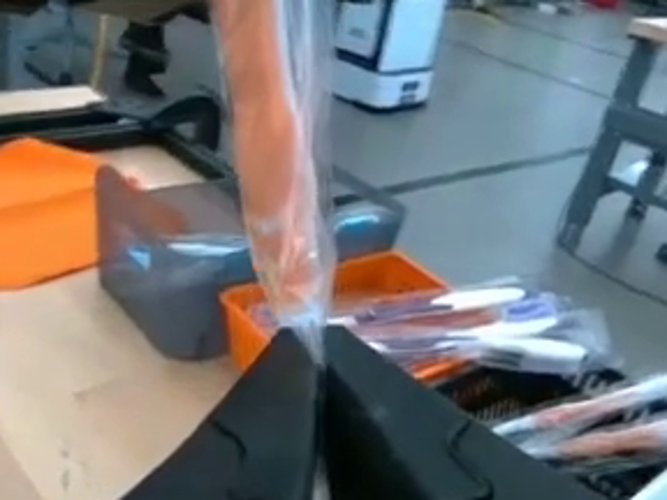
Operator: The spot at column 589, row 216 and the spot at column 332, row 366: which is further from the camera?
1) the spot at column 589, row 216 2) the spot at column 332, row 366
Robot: 1) the spot at column 589, row 216
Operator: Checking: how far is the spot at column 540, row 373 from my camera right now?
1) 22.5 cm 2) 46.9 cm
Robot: 2) 46.9 cm
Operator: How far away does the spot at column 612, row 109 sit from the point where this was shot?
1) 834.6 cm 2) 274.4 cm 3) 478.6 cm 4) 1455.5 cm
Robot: 2) 274.4 cm
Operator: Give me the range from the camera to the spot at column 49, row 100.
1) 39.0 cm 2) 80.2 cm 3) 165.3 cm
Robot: 2) 80.2 cm
